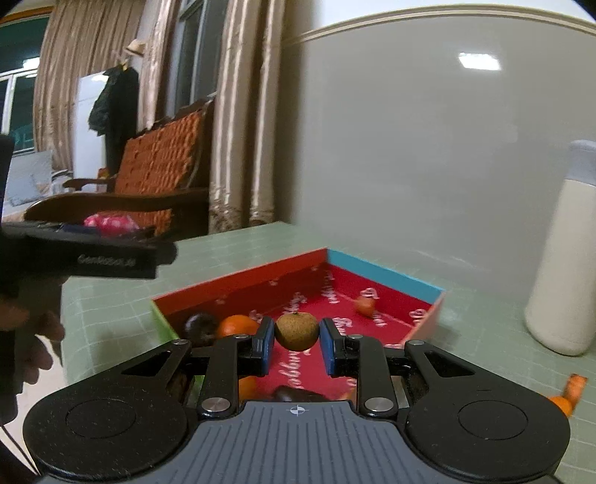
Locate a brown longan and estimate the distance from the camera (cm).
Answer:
(297, 330), 12.5 cm

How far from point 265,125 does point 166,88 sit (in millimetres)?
1577

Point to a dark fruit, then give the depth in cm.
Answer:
(199, 326), 22.8 cm

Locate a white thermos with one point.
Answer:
(566, 261)

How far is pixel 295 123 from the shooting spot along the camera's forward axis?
69.3 cm

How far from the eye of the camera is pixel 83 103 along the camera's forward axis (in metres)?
2.016

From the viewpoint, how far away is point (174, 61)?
1.542m

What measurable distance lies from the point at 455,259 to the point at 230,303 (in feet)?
1.349

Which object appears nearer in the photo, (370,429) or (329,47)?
(370,429)

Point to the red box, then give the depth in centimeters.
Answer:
[238,279], 27.5 centimeters

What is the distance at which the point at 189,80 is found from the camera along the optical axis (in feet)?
4.938

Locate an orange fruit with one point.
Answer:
(561, 404)

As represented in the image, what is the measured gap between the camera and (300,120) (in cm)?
67.9

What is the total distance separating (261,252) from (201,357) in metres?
0.426

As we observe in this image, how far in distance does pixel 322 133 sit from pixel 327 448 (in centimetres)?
68.6

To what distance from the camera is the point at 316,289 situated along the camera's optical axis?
1.186 feet

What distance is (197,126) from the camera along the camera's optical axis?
2.630 feet

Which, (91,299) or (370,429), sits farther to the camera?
(91,299)

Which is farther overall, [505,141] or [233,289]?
[505,141]

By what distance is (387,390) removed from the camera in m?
0.062

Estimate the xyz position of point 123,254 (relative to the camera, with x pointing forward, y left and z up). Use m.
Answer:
(0.134, 0.095, 0.002)

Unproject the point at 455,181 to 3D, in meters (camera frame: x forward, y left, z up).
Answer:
(0.432, -0.289, 0.138)
